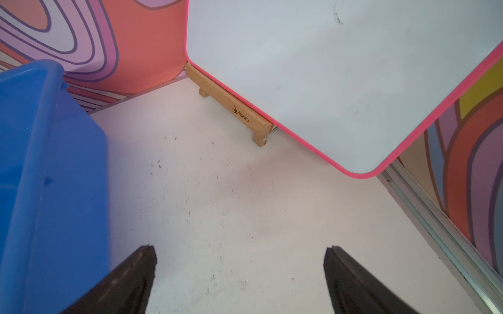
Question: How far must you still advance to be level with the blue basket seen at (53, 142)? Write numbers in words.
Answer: thirteen centimetres

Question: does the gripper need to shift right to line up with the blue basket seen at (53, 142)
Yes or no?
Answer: no

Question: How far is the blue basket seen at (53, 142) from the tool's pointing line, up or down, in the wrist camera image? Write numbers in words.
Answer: up: one centimetre

